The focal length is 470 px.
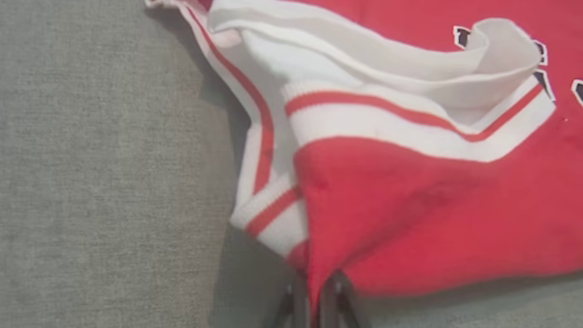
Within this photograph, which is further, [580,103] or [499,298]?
[580,103]

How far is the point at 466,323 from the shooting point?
0.552 ft

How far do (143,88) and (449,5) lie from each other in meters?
0.176

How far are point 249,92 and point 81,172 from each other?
0.206ft

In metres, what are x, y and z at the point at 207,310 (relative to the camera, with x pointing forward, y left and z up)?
(0.147, 0.027, -0.046)

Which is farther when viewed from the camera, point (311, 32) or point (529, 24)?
point (529, 24)

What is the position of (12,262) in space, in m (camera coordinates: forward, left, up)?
(0.141, 0.083, -0.029)

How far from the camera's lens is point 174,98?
0.195 metres

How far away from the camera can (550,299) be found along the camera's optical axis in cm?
18.4

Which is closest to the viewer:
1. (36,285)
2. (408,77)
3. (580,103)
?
(36,285)

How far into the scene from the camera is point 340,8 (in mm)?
241

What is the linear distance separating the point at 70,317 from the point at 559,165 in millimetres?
210

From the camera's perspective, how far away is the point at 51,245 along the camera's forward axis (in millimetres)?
147

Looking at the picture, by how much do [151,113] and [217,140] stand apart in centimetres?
2.6

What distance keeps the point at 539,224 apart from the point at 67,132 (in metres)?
0.182

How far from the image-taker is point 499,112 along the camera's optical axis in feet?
0.581

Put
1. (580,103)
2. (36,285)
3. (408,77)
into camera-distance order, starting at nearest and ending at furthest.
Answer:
(36,285), (408,77), (580,103)

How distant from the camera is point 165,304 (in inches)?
5.70

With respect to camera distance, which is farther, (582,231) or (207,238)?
(582,231)

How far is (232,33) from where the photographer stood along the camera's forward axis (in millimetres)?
176

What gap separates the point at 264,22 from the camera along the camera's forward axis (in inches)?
6.91

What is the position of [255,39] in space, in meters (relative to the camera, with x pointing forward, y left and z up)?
(0.166, 0.011, 0.040)
